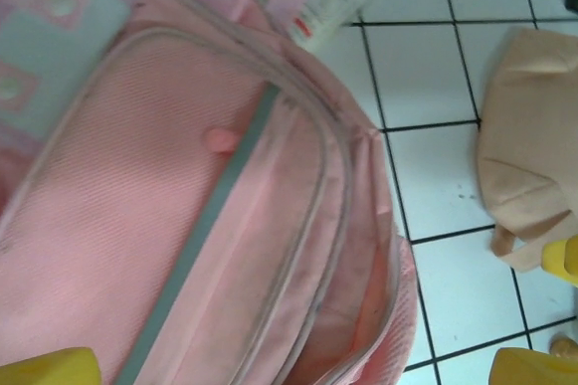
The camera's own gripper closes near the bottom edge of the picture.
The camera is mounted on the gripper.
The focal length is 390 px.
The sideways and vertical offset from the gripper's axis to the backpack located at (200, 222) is 5.2 cm to the left and 2.6 cm down.
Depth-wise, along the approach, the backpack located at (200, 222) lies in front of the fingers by 13.1 cm.
